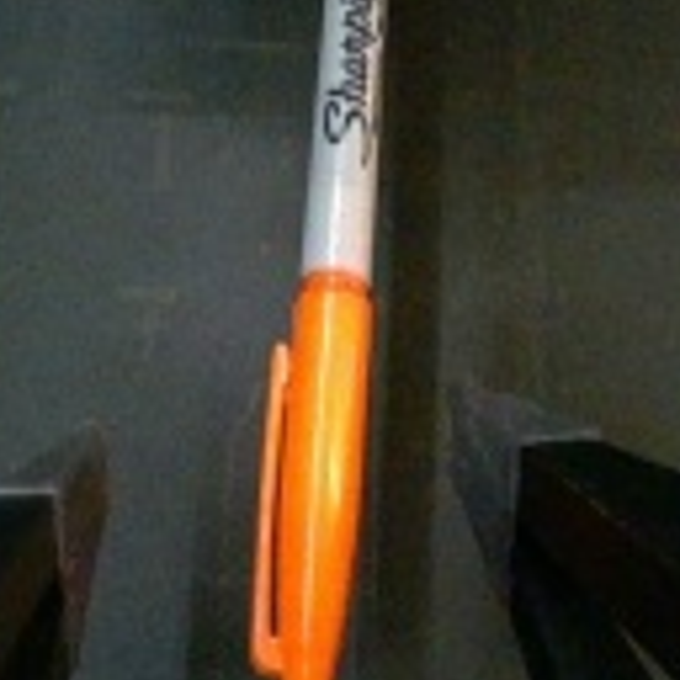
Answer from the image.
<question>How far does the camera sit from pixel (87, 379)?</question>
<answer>Approximately 6.8 inches.</answer>
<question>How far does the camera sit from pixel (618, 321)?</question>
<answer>Approximately 7.0 inches.</answer>
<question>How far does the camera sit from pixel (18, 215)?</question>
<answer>Approximately 7.0 inches.</answer>
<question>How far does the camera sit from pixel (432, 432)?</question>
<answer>Approximately 6.9 inches.</answer>
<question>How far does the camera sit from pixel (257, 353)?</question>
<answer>Approximately 6.9 inches.</answer>
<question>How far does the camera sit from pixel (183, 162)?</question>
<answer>Approximately 7.1 inches.</answer>
